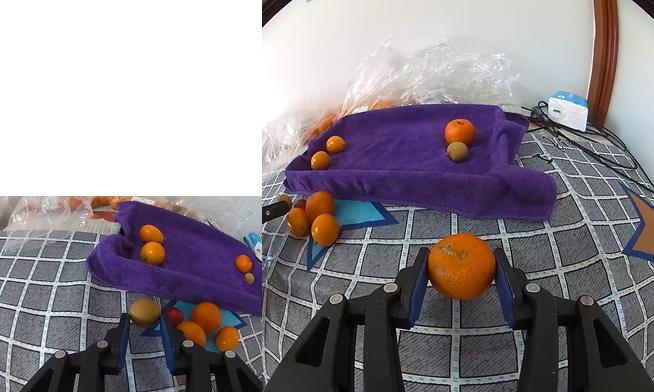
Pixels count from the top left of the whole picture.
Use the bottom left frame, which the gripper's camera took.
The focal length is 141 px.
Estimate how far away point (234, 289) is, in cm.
16.4
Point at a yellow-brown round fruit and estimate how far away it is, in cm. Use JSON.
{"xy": [144, 312], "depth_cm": 11.7}
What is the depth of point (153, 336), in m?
0.136
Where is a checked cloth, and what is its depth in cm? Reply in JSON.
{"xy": [32, 294], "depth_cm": 12.4}
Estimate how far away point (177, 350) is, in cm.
7.0
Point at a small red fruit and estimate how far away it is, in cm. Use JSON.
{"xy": [174, 316], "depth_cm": 13.9}
